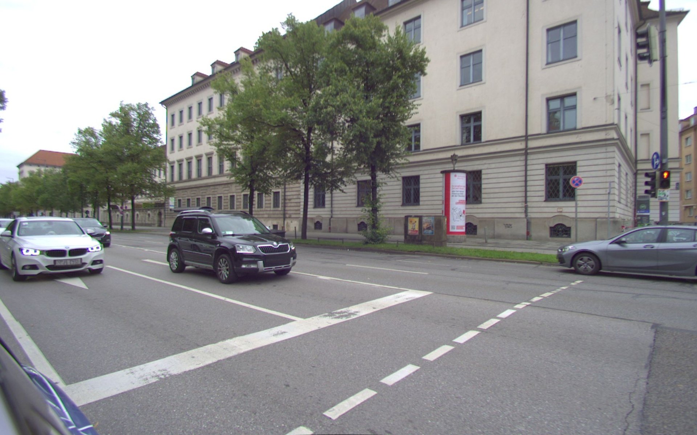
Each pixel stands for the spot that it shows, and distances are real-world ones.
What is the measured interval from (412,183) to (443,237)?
1157 centimetres

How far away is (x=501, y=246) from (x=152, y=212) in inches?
2418

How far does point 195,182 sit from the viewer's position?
52590 millimetres

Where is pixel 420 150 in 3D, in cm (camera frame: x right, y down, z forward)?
(657, -543, 3080)

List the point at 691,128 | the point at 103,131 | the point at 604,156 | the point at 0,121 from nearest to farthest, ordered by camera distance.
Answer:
the point at 604,156 < the point at 0,121 < the point at 103,131 < the point at 691,128

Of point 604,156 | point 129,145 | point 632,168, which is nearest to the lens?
point 604,156

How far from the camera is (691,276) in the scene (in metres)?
8.88

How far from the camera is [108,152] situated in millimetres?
40458

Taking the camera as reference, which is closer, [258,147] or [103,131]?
[258,147]

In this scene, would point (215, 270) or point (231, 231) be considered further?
point (231, 231)

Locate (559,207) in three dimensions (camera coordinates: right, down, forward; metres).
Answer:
(12.92, -0.52, 21.62)

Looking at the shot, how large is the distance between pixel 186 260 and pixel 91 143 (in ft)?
163

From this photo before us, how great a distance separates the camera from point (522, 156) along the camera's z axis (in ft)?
75.5

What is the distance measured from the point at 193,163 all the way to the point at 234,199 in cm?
1228

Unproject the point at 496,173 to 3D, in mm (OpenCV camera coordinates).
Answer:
(10169, -2756, 24100)

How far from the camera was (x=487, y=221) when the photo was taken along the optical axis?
24.3 meters

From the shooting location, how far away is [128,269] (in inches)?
430

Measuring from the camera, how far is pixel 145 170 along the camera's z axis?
42.5 m

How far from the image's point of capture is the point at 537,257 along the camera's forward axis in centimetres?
1410

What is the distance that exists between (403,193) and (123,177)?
31.2 metres

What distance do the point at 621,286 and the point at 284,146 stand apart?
19462mm

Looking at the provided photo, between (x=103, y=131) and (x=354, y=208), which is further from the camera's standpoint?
(x=103, y=131)

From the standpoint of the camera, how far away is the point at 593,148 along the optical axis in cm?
2051
